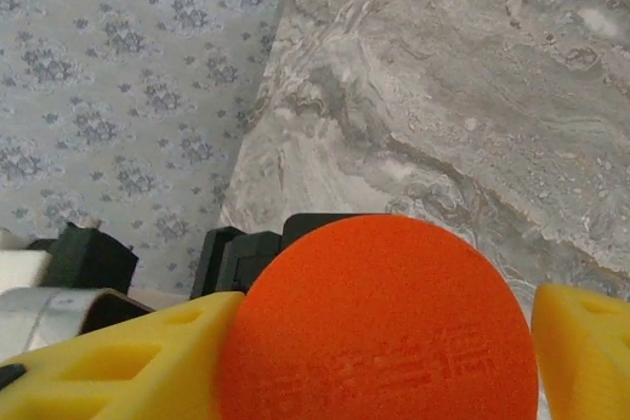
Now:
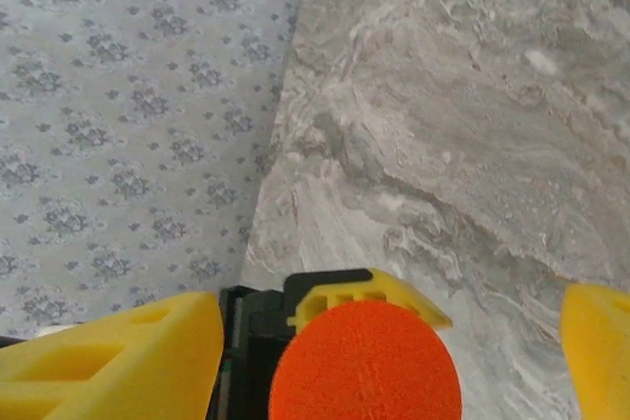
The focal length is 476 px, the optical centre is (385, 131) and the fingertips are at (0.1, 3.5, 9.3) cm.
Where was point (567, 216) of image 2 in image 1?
[619, 200]
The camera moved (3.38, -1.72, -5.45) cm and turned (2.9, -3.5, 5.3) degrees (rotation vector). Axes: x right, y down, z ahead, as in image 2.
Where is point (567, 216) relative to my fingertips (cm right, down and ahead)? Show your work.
Same point in image 1: (619, 200)
Lens distortion: small
With the camera's turn undone = (619, 200) rotated by (-2.9, 3.5, -5.3) degrees = (665, 203)
Disparity in x = 665 - 567 = 98 px
Pixels from centre = 665 - 385 = 280 px
Depth = (focal length * move right - pixels from centre * move ahead) / disparity = (476 * 3.38 - 280 * (-5.45)) / 98 = (1608.88 - (-1526)) / 98 = 3134.88 / 98 = 32.0 cm
Right of the camera = (x - centre x) * depth / focal length = (567 - 385) * 32.0 / 476 = 12.2 cm
Down from the camera = (y - centre y) * depth / focal length = (216 - 131) * 32.0 / 476 = 5.7 cm
Offset = (right, down, depth) - fingertips = (12.2, 5.7, 32.0) - (0.1, 3.5, 9.3) = (12.1, 2.2, 22.7) cm
Would the fingertips close on that exact spot? no
